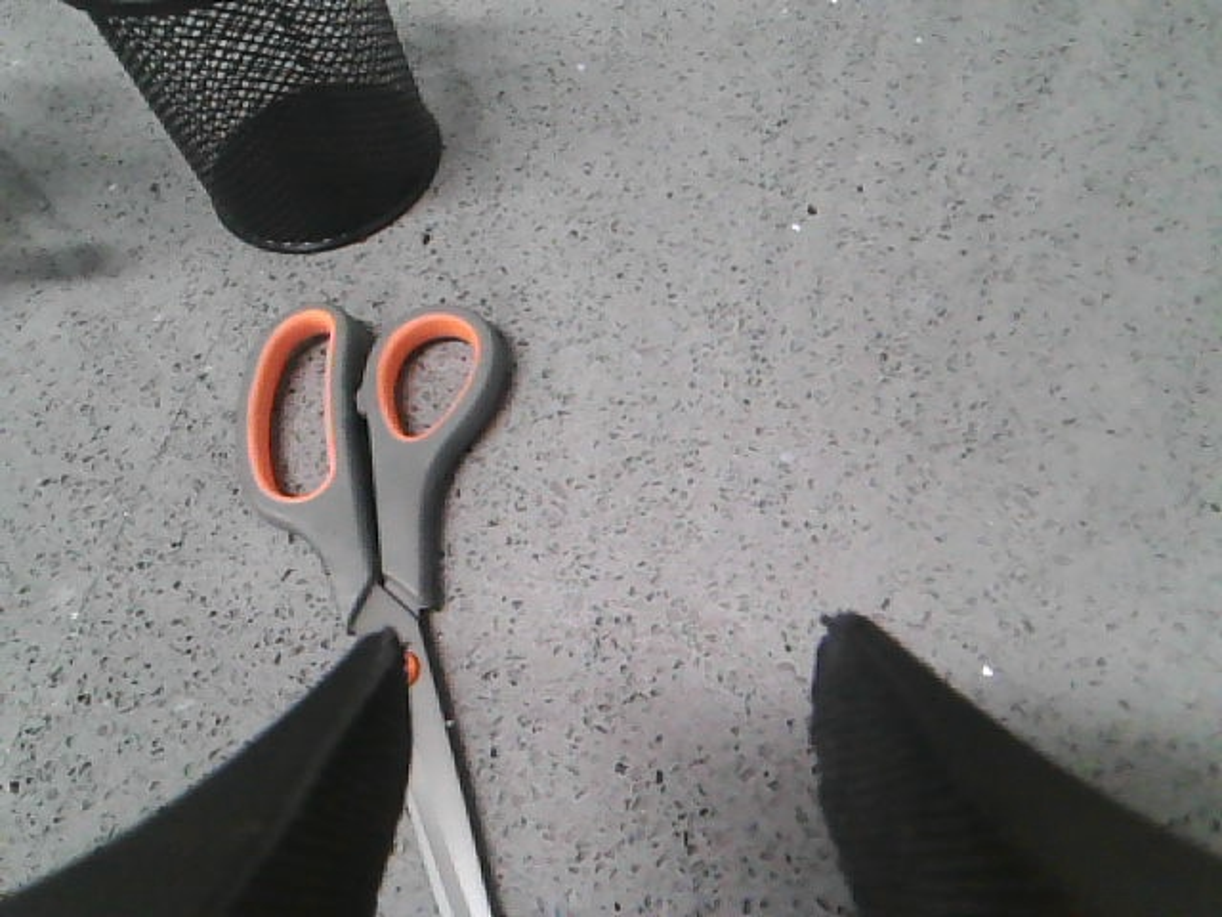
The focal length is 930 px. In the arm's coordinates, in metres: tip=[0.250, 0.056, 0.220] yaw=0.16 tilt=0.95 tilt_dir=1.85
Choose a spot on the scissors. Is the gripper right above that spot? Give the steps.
Scissors: pixel (371, 516)
Going straight down, the gripper lands at: (709, 849)
Error right in the image ≈ -0.081 m
Error up in the image ≈ 0.085 m
Image right, in the arm's axes = (cos(yaw), sin(yaw)) = (cos(0.16), sin(0.16)) = (0.987, 0.159)
Image up, in the arm's axes = (-sin(yaw), cos(yaw)) = (-0.159, 0.987)
Move = error right · image right + error up · image up = -0.081 · (0.987, 0.159) + 0.085 · (-0.159, 0.987) = (-0.093, 0.071) m
New position = tip + move = (0.250, 0.056) + (-0.093, 0.071) = (0.157, 0.127) m
Distance to move = √((-0.093)² + 0.071²) = 0.117 m
Lined up (within 0.02 m)? 0.117 ≥ 0.02, so no
